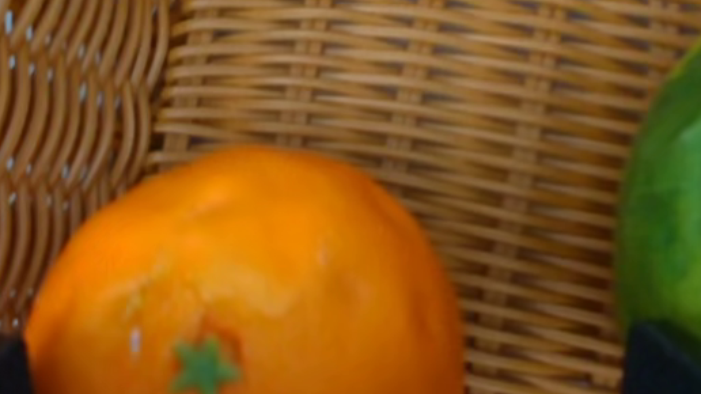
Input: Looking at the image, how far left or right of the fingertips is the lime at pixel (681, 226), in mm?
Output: Should be 65 millimeters right.
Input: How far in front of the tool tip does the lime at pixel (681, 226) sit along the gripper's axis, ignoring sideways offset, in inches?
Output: The lime at pixel (681, 226) is 1.1 inches ahead.
